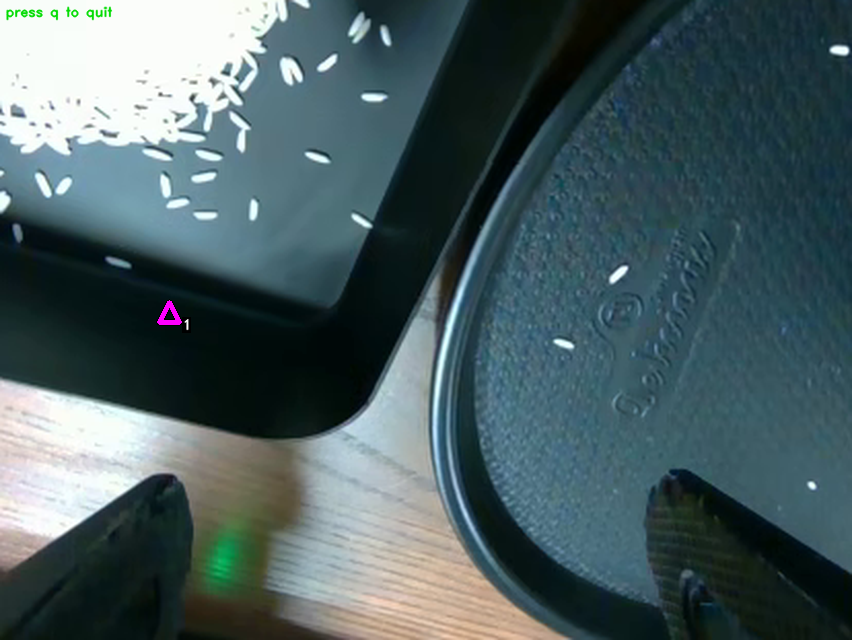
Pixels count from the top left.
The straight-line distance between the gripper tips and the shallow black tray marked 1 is five inches.
